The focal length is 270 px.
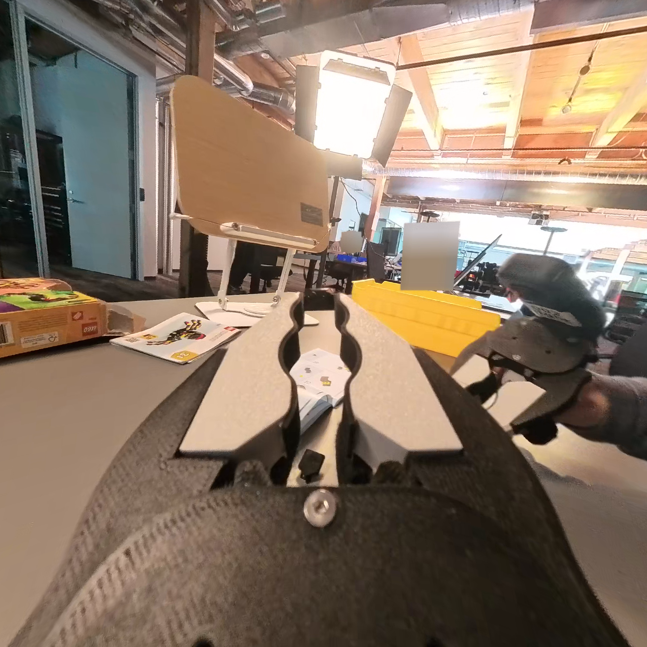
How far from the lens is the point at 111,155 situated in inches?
133.65

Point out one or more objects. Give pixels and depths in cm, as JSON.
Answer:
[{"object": "bright panel lamp", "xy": [353, 105], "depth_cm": 81.5}, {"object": "yellow plastic bin", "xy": [420, 315], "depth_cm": 53.6}, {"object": "white stand", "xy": [248, 164], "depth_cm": 48.6}, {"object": "smooth grey table", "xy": [87, 420], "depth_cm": 20.9}, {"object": "torn orange cardboard box", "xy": [42, 315], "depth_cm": 27.6}, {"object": "open instruction booklet", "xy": [320, 376], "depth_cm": 34.8}]

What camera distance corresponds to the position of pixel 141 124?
10.835 feet

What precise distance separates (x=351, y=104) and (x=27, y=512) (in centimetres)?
103.6

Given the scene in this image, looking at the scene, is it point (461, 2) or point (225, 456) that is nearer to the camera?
point (225, 456)

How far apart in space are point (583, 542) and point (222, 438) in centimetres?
26.3

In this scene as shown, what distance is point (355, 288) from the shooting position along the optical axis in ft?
1.870

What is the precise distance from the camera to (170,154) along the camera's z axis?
3913mm

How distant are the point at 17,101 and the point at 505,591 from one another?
491.1cm

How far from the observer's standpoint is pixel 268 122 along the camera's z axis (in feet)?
1.696

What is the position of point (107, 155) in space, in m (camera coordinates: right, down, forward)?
(-2.708, -2.104, 3.401)

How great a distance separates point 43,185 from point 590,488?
5308mm

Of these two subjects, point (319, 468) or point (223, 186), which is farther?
point (223, 186)

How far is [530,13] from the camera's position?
8.195 feet

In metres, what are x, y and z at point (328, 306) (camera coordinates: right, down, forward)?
(0.003, -0.009, 0.147)

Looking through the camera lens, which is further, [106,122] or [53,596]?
[106,122]

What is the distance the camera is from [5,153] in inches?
122.76

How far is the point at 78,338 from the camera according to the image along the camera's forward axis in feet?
1.014
